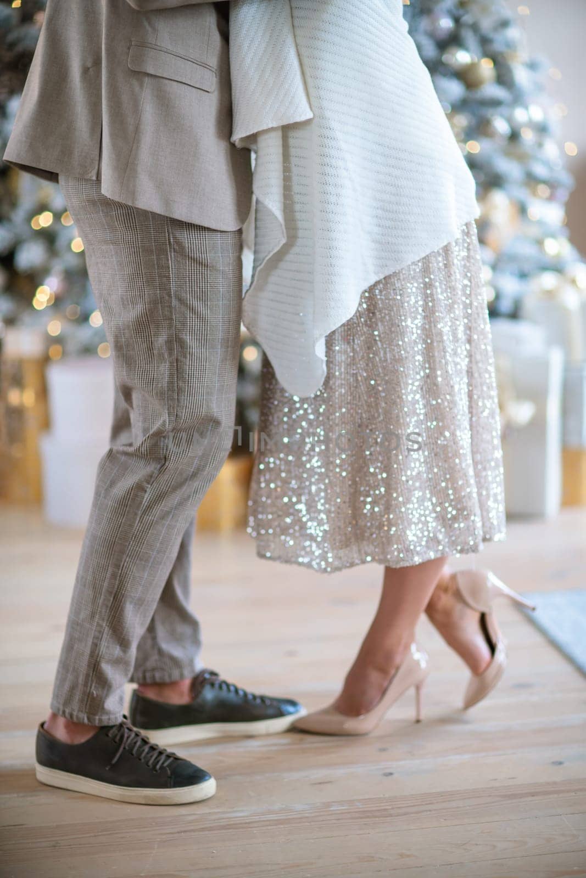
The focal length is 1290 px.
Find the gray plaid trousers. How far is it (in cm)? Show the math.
Location: (148, 444)
Edges: (117, 721), (169, 220)
Apparent size = √((169 − 117)² + (721 − 220)²) = 504 px
True size ≈ 65.3 cm
Depth = focal length × true size ÷ apparent size = 1290 × 65.3 ÷ 504 = 167.1 cm
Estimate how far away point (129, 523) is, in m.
1.67
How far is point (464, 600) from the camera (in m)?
1.93
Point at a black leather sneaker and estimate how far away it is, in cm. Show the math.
Location: (120, 767)
Edges: (38, 753), (215, 785)
Apparent size = √((215 − 38)² + (785 − 753)²) = 180 px
True size ≈ 24.1 cm
Depth = focal length × true size ÷ apparent size = 1290 × 24.1 ÷ 180 = 172.7 cm
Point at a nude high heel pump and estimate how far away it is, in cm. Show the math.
Location: (481, 601)
Edges: (483, 570), (487, 694)
Apparent size = √((487 − 483)² + (694 − 570)²) = 124 px
True size ≈ 18.7 cm
Depth = focal length × true size ÷ apparent size = 1290 × 18.7 ÷ 124 = 194.5 cm
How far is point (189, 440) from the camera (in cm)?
166.7
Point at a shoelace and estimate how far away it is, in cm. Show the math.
Location: (139, 746)
Edges: (109, 730), (169, 763)
Apparent size = √((169 − 109)² + (763 − 730)²) = 68 px
True size ≈ 9.3 cm
Depth = focal length × true size ÷ apparent size = 1290 × 9.3 ÷ 68 = 176.4 cm
